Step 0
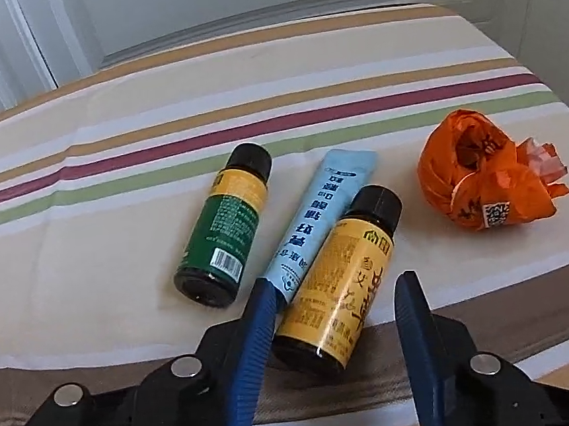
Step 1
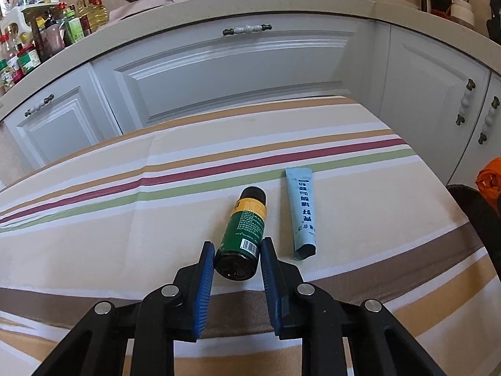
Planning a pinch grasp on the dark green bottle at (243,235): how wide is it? Around 0.02 m.
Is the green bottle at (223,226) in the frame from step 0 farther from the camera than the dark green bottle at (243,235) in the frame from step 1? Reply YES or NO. YES.
